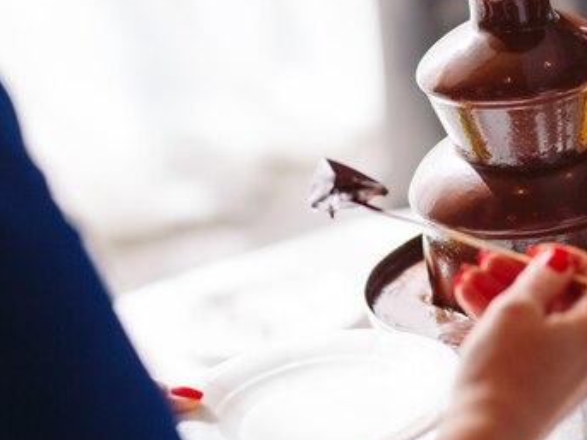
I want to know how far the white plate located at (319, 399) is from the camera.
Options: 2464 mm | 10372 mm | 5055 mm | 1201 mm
1201 mm

